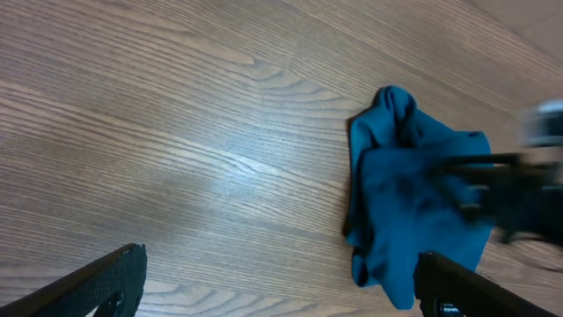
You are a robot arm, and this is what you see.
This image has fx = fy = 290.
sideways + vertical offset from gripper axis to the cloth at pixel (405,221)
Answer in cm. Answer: Right: 15.8 cm; down: 16.0 cm.
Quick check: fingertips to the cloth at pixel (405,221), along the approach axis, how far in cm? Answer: Approx. 22.2 cm.
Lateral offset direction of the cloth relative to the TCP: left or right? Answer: Right.
